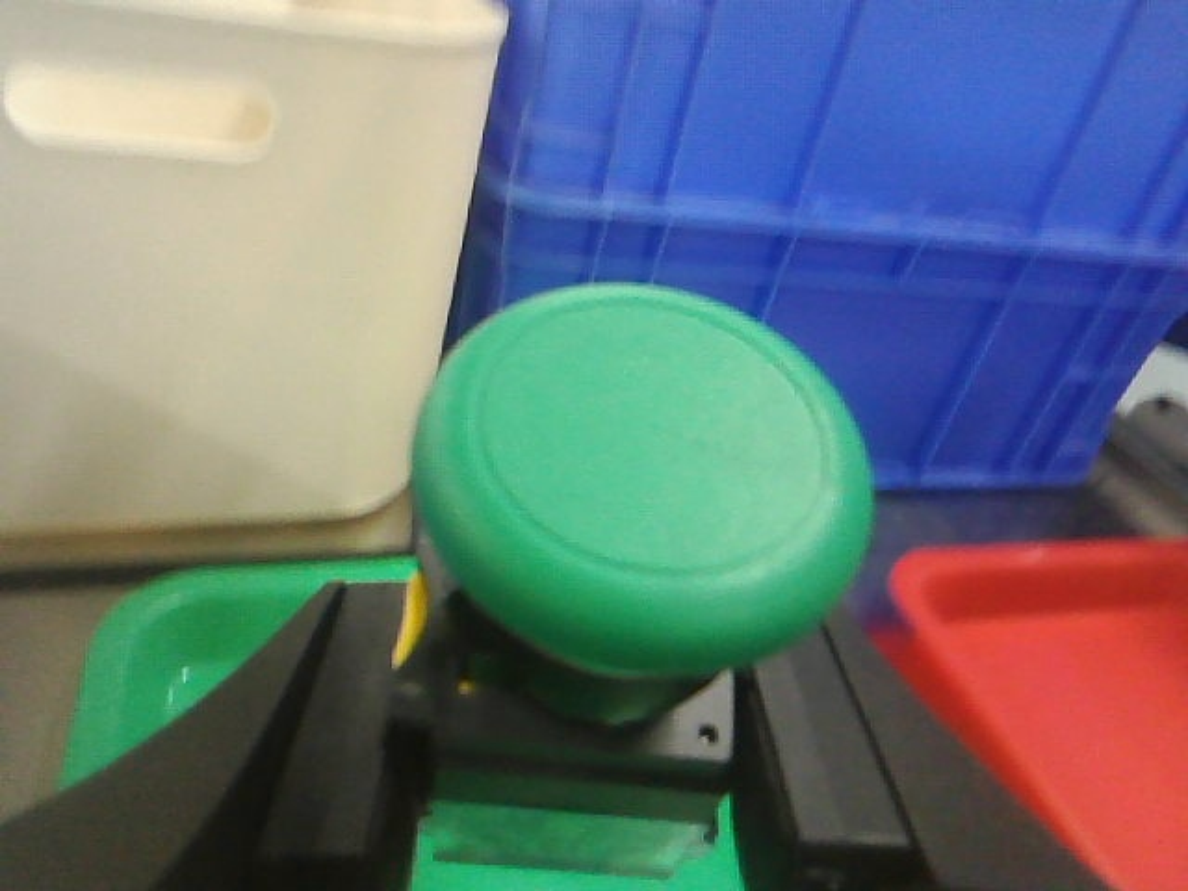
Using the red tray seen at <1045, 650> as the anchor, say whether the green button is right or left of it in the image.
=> left
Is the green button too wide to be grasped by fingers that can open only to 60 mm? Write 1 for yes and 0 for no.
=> 0
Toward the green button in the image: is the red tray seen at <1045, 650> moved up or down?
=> up
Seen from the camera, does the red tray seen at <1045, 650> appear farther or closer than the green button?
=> farther
